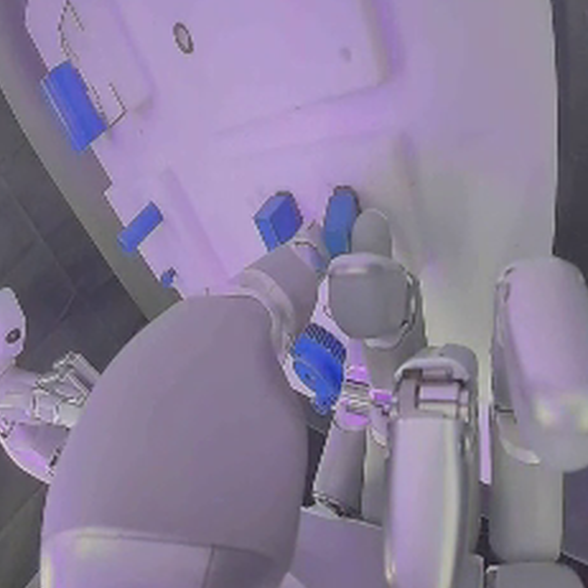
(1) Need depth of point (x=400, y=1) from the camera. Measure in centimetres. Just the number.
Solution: 8.5
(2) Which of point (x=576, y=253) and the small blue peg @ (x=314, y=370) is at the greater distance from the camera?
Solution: small blue peg @ (x=314, y=370)
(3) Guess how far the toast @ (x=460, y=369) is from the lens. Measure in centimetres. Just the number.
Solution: Toast not found
